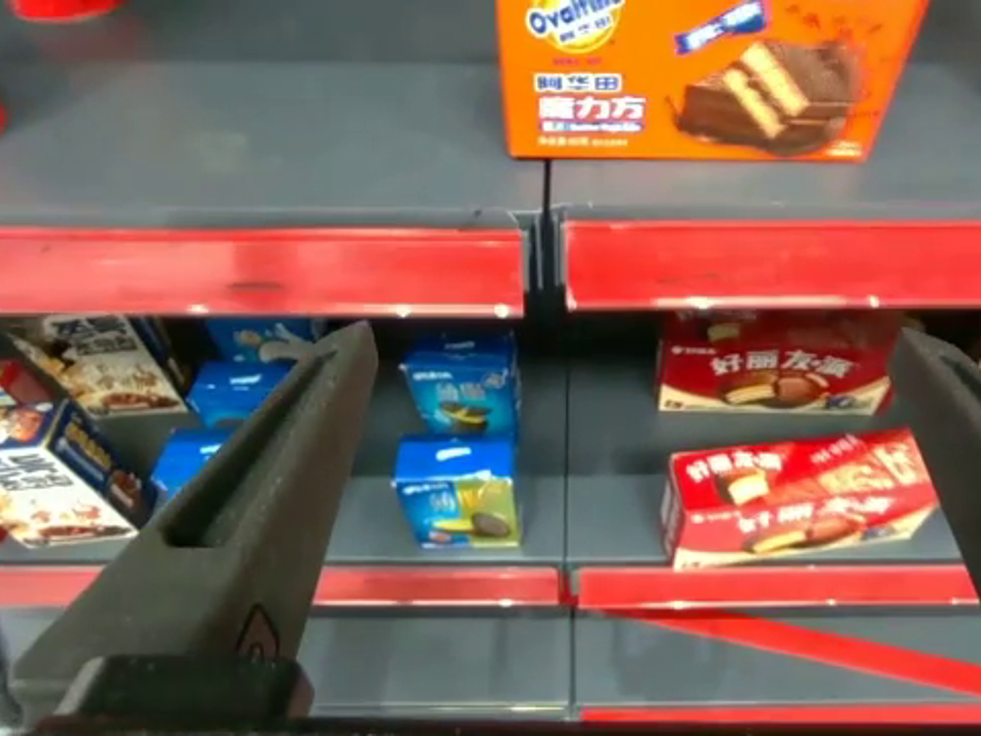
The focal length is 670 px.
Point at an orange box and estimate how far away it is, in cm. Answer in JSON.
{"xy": [706, 76], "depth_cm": 29.0}
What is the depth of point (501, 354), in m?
0.601
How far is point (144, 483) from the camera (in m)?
0.662
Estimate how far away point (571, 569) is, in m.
0.634
